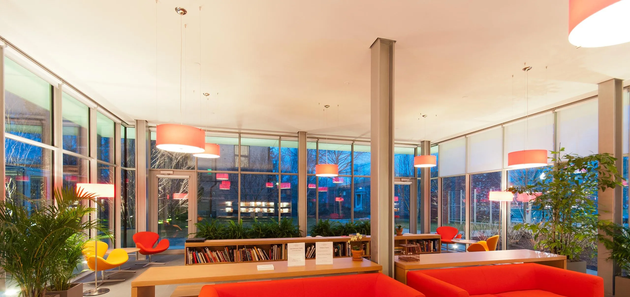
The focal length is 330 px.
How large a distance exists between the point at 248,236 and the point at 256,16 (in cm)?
613

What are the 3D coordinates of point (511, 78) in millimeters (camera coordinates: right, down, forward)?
(3256, -1158, 5473)

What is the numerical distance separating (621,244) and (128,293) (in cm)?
793

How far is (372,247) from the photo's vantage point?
414 cm

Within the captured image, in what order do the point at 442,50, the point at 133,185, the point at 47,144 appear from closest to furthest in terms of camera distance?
the point at 442,50 < the point at 47,144 < the point at 133,185

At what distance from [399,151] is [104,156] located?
9078mm

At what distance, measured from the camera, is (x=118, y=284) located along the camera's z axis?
6.18 meters

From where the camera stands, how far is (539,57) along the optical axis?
4.63 m

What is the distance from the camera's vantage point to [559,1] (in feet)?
10.8

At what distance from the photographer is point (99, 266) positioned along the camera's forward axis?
232 inches

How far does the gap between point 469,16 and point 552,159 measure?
3600mm

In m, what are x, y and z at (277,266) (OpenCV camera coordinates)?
(-0.44, 1.40, 3.94)

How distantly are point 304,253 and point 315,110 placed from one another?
4312 millimetres

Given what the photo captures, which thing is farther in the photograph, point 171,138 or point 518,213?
point 518,213

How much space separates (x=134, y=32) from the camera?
3928 millimetres

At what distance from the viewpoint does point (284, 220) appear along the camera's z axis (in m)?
9.40

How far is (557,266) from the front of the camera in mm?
4973

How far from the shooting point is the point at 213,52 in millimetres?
4516

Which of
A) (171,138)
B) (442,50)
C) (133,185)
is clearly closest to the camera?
(171,138)

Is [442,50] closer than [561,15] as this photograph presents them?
No

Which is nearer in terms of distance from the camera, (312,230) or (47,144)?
(47,144)

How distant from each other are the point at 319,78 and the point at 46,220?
4124mm

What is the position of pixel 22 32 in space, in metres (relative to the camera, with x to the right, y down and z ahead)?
(-3.47, -1.37, 3.91)
